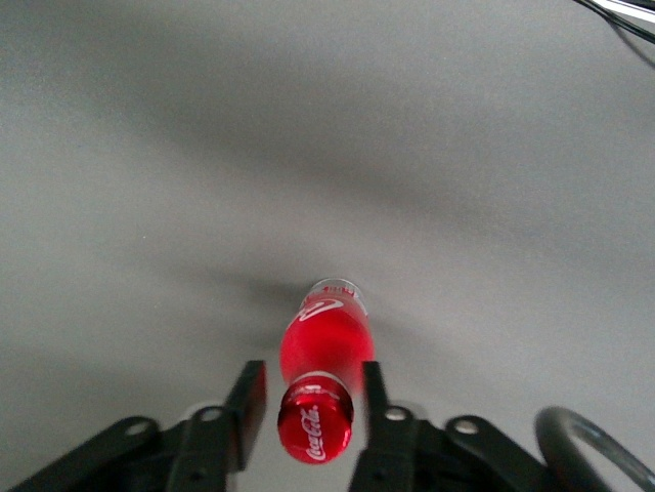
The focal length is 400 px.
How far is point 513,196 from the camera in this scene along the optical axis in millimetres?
308

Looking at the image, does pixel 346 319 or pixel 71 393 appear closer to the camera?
pixel 346 319

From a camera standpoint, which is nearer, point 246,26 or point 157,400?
point 246,26

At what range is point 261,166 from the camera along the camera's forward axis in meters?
0.31

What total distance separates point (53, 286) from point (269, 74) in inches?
9.67

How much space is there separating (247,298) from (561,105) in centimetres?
28.9

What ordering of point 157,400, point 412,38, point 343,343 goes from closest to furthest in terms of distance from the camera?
point 343,343 → point 412,38 → point 157,400

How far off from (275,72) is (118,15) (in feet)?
0.43

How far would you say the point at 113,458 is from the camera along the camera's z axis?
91 millimetres

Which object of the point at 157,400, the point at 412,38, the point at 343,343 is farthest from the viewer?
the point at 157,400

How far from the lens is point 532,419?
1.049ft

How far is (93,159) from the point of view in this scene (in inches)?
12.29

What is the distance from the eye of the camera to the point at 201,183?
12.28 inches

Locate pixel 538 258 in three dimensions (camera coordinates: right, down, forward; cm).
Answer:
(16.4, 1.0, 31.1)

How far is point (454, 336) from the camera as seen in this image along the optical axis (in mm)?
316

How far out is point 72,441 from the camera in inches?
12.97

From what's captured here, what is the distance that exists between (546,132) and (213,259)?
28.0 cm

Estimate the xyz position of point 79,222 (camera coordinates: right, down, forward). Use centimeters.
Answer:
(-20.5, -1.9, 31.6)

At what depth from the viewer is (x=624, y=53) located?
29.9 cm

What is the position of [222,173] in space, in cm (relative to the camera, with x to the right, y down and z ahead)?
(-8.7, -5.7, 31.1)

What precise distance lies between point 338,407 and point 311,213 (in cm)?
19.9

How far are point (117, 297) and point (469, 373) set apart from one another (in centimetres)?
29.3
